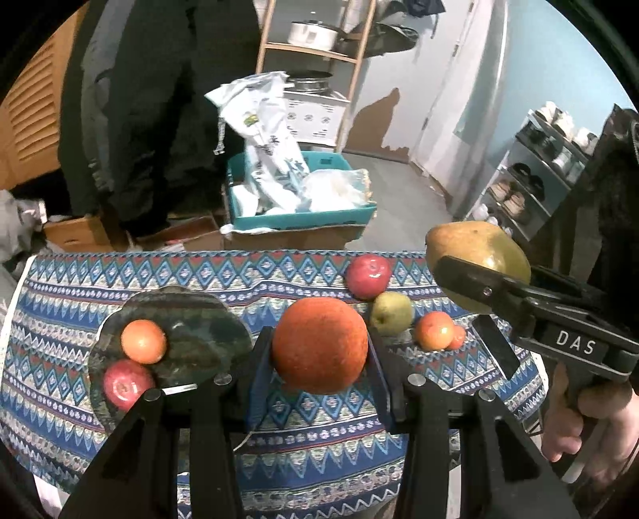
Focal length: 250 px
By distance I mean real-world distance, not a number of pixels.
Point x=451, y=216 to point x=241, y=397, how far?
approx 1.694m

Going by depth from the camera, is point x=143, y=245 the nearer one relative to point x=427, y=170?
Yes

Next: point x=433, y=216 or point x=489, y=208, which is closer to the camera?
Point x=489, y=208 is in front.

Distance of point x=433, y=216 relative to point x=489, y=208?
Close to 0.394m.

From this vantage point, how far off is point x=451, y=216?
The depth is 1.437m.

